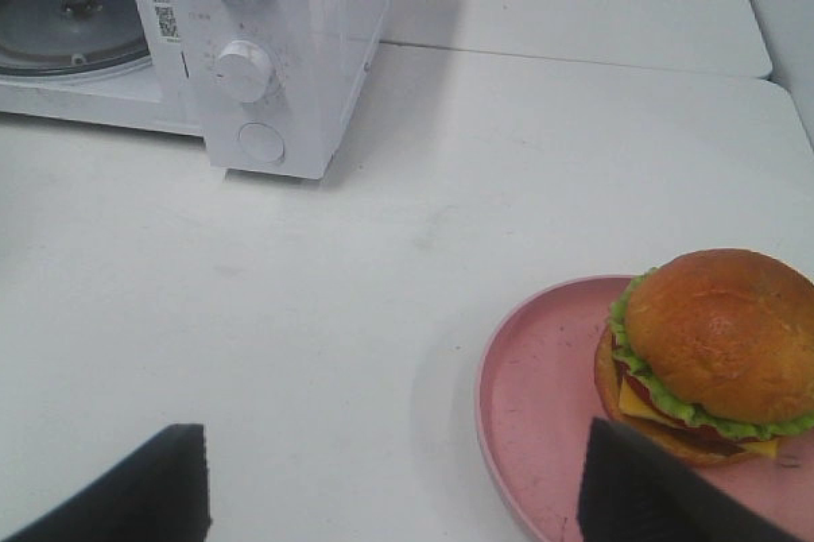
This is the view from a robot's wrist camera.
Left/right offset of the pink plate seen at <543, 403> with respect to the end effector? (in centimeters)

right 9.7

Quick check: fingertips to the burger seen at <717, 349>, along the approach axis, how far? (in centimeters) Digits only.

19.1

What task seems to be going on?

Probably picking up or placing a burger

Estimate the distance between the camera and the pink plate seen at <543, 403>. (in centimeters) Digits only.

41.0

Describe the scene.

A burger with lettuce and cheese sits on a pink plate at the lower right of a white surface. Part of a white appliance with a round knob is at the upper left. Two dark gripper fingers reach in from the bottom edge.

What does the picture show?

A gripper's view of a burger on a pink plate, with a white appliance behind it on a white surface.

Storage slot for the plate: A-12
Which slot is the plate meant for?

Slot A-12

